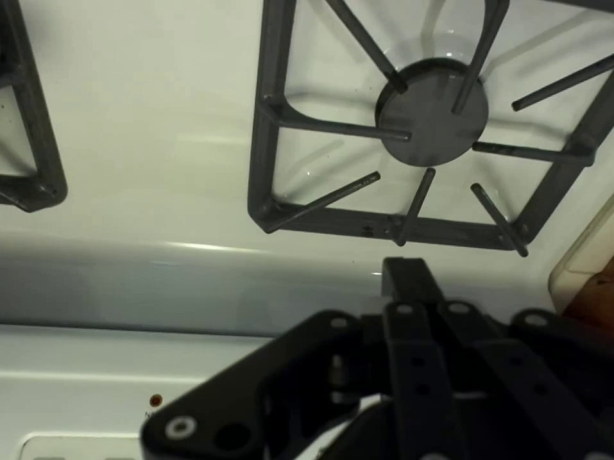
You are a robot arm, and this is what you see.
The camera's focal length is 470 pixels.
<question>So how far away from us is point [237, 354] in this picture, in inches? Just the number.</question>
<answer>12.9</answer>
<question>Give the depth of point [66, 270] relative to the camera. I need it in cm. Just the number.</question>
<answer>42.4</answer>
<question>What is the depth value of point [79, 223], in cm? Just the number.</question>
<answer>40.2</answer>
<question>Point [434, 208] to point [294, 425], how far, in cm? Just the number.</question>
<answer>34.5</answer>
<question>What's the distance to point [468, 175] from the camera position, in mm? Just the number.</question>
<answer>401</answer>
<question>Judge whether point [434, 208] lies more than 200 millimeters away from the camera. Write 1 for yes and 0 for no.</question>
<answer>1</answer>
